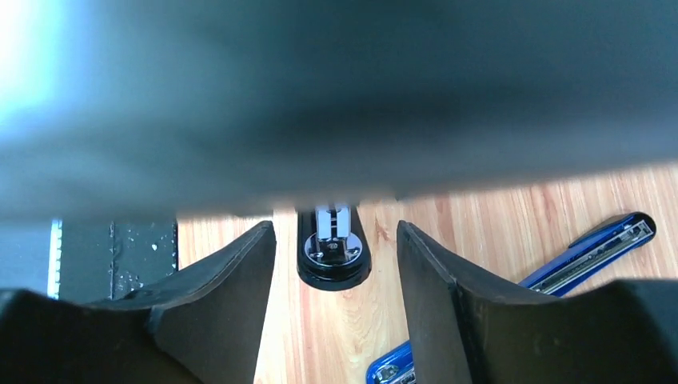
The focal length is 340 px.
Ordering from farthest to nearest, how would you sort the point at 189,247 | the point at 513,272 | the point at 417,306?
1. the point at 189,247
2. the point at 513,272
3. the point at 417,306

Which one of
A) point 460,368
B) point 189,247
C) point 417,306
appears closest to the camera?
point 460,368

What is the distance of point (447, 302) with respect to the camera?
7.9cm

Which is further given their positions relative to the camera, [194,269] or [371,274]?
[371,274]

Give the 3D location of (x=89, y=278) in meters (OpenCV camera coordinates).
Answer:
(-0.245, 0.087, 0.338)

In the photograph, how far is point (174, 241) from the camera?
0.344m

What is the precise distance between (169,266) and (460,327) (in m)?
0.332

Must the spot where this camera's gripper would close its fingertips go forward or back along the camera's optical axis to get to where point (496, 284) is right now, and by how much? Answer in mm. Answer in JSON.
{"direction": "back", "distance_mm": 69}

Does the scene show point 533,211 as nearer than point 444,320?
No

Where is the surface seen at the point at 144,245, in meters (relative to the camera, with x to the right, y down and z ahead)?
(-0.192, 0.055, 0.343)

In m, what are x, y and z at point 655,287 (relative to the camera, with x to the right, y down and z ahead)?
(0.032, 0.010, 0.034)

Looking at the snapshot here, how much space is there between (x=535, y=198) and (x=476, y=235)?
0.068 m

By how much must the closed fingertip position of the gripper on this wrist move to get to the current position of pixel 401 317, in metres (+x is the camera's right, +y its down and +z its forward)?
(0.068, 0.101, 0.171)

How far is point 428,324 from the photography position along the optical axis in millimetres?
97

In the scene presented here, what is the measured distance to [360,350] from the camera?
31.8 cm

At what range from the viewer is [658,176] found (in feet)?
1.077

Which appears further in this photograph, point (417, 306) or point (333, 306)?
point (333, 306)

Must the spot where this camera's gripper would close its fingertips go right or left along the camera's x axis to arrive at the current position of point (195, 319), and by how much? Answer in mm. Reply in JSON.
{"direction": "left", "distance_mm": 23}

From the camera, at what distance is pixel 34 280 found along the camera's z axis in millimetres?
341

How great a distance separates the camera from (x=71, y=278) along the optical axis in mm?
338

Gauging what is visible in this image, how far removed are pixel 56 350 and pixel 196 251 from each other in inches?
12.71

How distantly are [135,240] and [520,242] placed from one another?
0.379m

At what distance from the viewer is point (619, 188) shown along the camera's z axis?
0.328m

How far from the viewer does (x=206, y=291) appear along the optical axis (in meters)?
0.078

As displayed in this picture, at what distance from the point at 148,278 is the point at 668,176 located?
0.515 meters

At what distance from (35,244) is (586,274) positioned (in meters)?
0.526

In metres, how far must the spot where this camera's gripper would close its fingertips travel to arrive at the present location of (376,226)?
0.193
